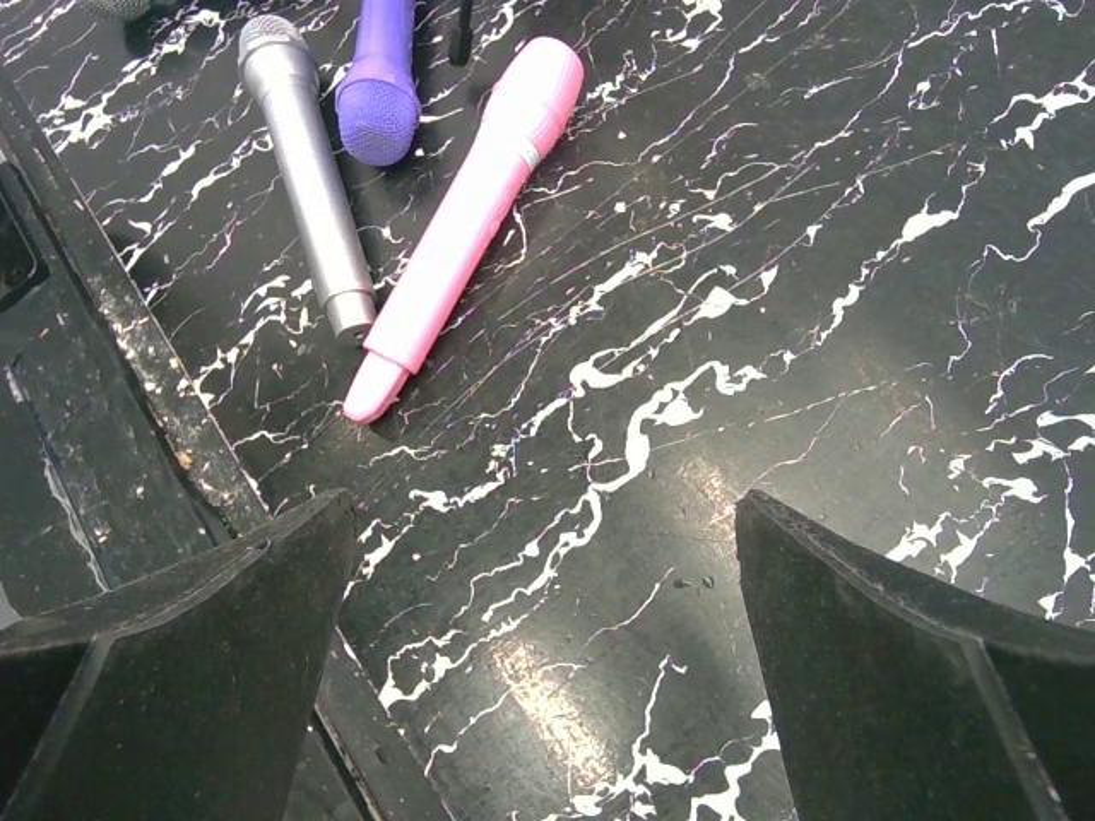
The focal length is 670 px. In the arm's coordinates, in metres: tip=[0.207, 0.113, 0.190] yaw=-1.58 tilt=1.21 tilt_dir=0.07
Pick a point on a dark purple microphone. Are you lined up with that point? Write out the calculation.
Dark purple microphone: at (378, 106)
Spot straight below the gripper: (622, 585)
Error right in the image ≈ -0.125 m
Error up in the image ≈ 0.262 m
Image right, in the arm's axes = (cos(yaw), sin(yaw)) = (cos(-1.58), sin(-1.58)) = (-0.009, -1.000)
Image up, in the arm's axes = (-sin(yaw), cos(yaw)) = (1.000, -0.009)
Move = error right × image right + error up × image up = -0.125 × (-0.009, -1.000) + 0.262 × (1.000, -0.009) = (0.263, 0.123) m
Target = tip + move = (0.207, 0.113) + (0.263, 0.123) = (0.470, 0.236) m
Length of the move = √(0.263² + 0.123²) = 0.290 m
Lined up (within 0.02 m)? 0.290 ≥ 0.02, so no
